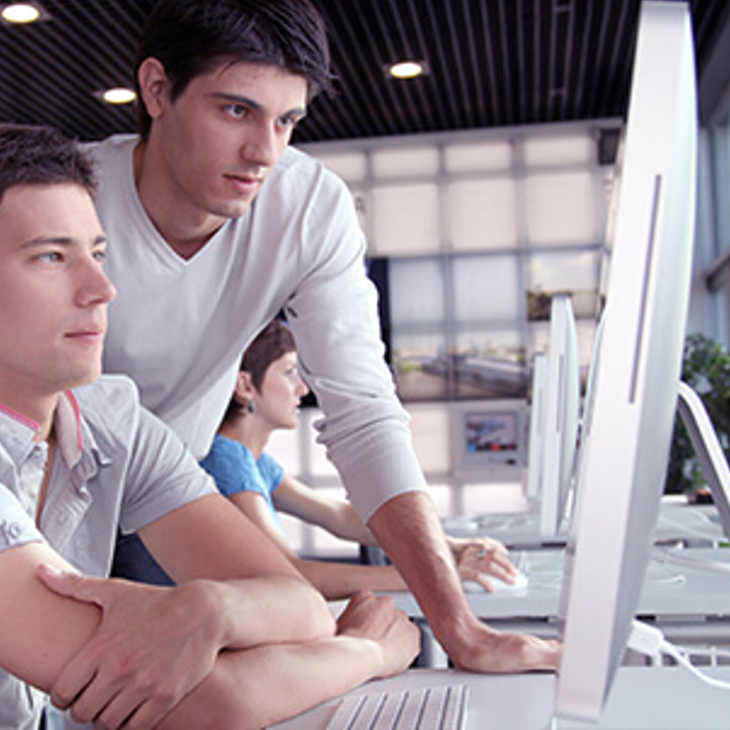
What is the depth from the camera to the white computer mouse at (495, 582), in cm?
238.1
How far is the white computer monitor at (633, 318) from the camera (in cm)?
66.4
